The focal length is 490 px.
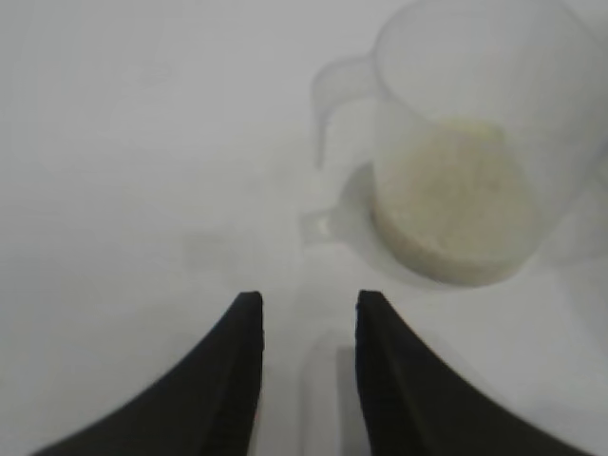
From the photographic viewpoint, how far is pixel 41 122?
25.5 cm

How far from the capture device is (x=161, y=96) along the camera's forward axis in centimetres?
26.2

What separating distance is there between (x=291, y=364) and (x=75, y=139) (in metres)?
0.16

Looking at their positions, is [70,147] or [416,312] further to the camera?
[70,147]

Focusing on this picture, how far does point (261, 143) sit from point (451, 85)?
0.09 m

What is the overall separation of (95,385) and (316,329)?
0.08m

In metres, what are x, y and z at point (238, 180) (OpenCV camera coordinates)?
(-0.032, -0.016, 0.221)

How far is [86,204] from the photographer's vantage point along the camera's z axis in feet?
0.72

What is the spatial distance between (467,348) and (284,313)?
0.06 meters

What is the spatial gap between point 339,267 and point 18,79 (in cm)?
22.1

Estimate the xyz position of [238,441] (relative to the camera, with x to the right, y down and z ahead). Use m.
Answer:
(-0.013, 0.041, 0.090)

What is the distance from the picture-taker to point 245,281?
188 millimetres

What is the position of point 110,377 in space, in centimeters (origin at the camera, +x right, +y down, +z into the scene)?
(-6.8, 5.5, 16.9)

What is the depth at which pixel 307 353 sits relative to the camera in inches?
6.63

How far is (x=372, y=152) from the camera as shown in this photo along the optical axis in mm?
226

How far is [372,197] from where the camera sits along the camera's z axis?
0.668 ft

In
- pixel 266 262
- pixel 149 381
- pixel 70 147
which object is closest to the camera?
pixel 149 381

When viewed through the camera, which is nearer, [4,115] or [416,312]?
[416,312]

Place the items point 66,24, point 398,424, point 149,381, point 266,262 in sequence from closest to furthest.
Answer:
point 398,424
point 149,381
point 266,262
point 66,24

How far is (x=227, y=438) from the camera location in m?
0.08

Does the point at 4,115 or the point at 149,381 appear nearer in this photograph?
the point at 149,381

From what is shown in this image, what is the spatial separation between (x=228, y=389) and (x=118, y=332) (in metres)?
0.12

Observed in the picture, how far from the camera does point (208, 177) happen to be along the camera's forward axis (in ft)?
0.73
